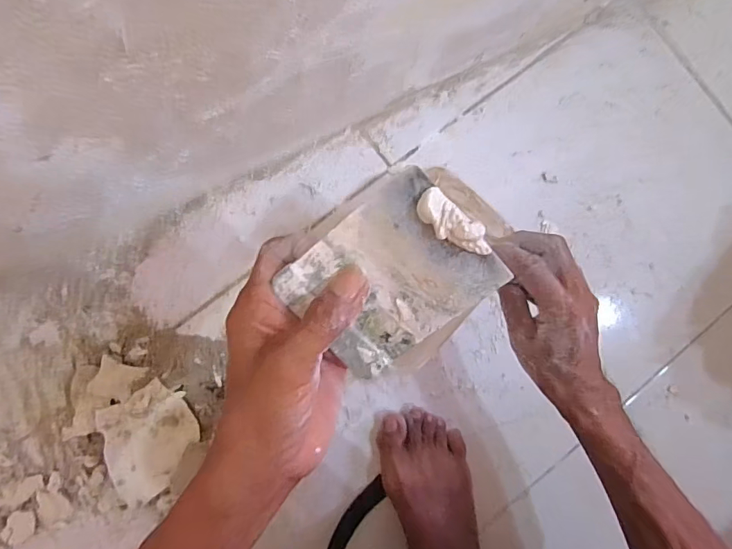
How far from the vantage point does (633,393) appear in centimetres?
53.3

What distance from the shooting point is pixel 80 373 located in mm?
512

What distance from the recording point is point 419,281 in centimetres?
23.7

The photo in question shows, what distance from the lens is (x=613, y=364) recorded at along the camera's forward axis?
0.546 m

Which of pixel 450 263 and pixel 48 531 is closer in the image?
pixel 450 263

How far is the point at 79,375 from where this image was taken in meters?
0.510

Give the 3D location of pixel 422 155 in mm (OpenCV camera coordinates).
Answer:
(70, -146, 539)

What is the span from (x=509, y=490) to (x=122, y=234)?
528mm

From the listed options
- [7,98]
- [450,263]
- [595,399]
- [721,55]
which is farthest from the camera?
[721,55]

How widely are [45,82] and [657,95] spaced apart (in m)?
0.637

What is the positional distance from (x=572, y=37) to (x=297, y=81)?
398mm

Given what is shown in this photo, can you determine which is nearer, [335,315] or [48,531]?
[335,315]

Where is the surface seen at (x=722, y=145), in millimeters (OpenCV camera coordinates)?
(465, -169, 548)

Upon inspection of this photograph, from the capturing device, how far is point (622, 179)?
1.817ft

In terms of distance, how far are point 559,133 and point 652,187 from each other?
0.467ft

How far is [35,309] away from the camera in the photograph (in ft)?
1.711

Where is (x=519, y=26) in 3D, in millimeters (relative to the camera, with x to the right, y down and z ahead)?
(179, -288, 499)

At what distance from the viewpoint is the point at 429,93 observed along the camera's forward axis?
0.542 m

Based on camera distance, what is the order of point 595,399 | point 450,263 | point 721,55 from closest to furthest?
point 450,263 < point 595,399 < point 721,55

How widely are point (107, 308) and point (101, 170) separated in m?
0.202

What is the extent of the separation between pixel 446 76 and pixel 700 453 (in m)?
0.551

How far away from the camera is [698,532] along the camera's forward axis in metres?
0.316

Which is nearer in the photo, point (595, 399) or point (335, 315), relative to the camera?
point (335, 315)
